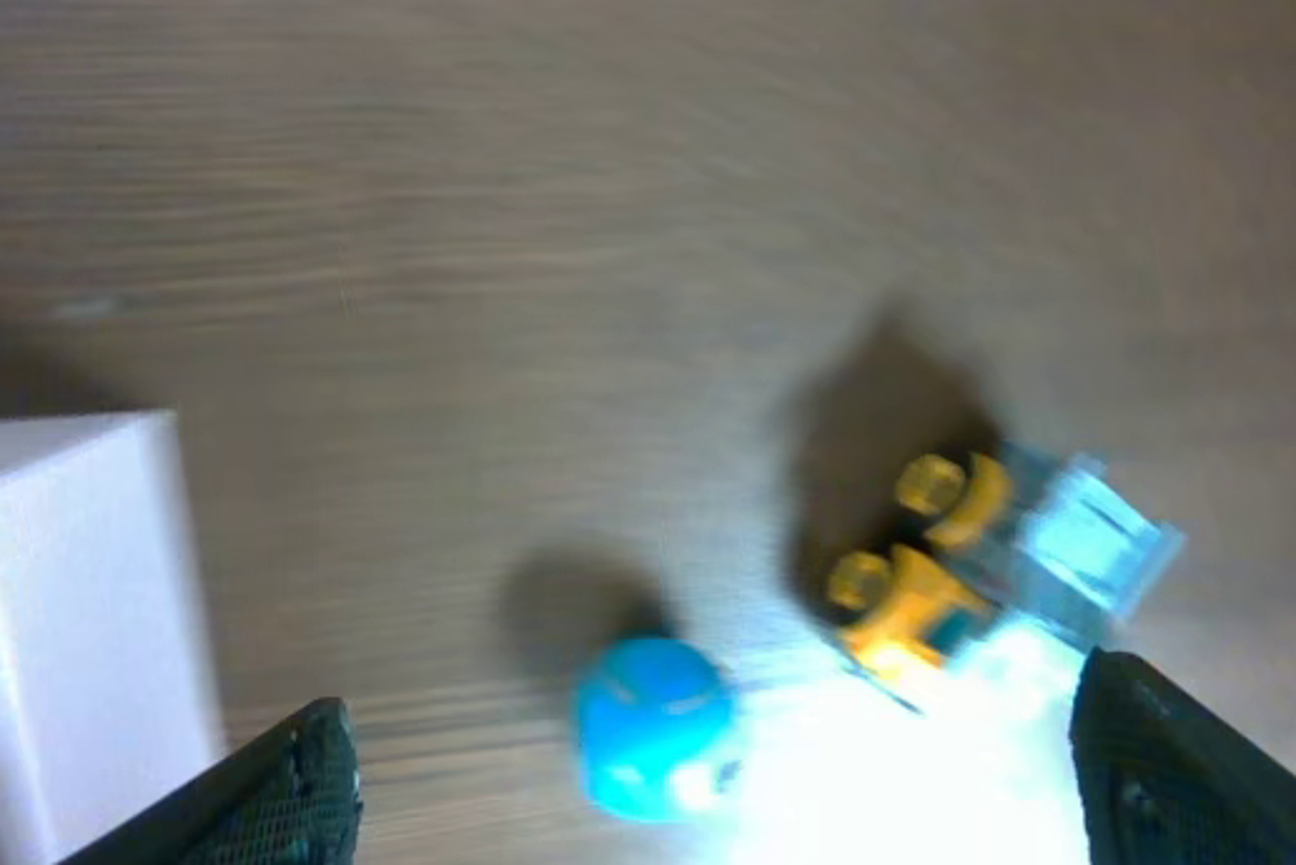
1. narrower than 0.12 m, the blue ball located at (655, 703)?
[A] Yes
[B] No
[A] Yes
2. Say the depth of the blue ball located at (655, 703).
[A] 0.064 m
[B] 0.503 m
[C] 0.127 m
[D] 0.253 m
[D] 0.253 m
